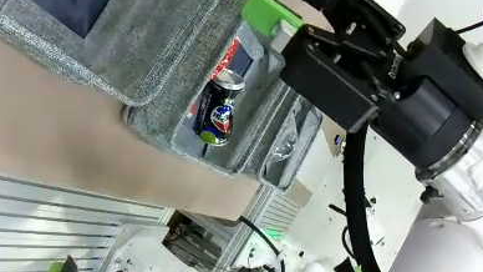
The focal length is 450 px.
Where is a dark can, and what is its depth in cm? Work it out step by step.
Location: (217, 110)
Endpoints: (209, 144), (228, 71)
Span in pixels = √((228 − 209)² + (144 − 71)²) = 75 px
True span ≈ 12.0 cm
Distance = focal length × true span ÷ span in pixels = 450 × 12.0 ÷ 75 = 72.0 cm
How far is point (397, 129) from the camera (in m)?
0.28
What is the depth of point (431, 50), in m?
0.25
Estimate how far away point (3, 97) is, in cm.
39.0
